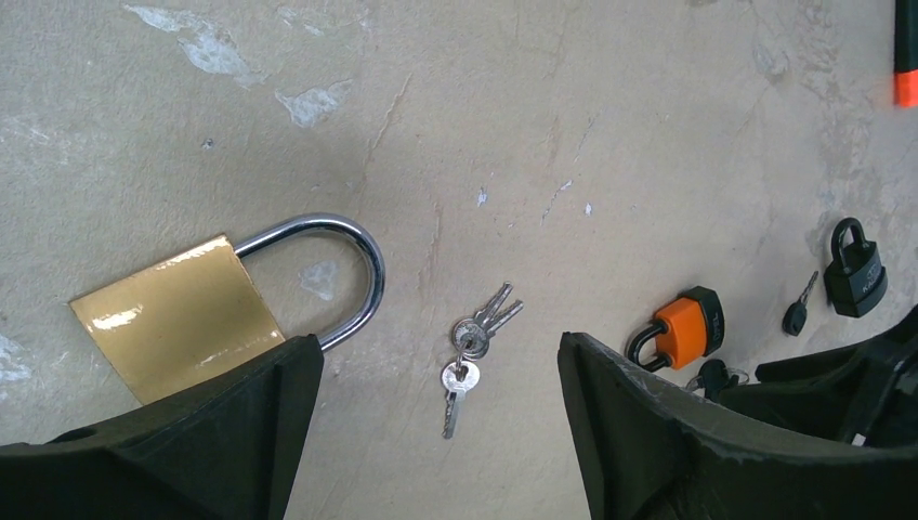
Input: Suppose the robot wants the black padlock @ [855, 271] dead centre in its view. Should it rotate the camera right or left?
Output: Right.
Input: Looking through the wrist camera, on which side of the gripper would you not find the black padlock @ [855, 271]: left or right?
Output: Left.
Input: Between saying the key @ [795, 316] is on the photo's right and saying it is on the photo's left, which is the mistake, the first or the second?
Output: The second.
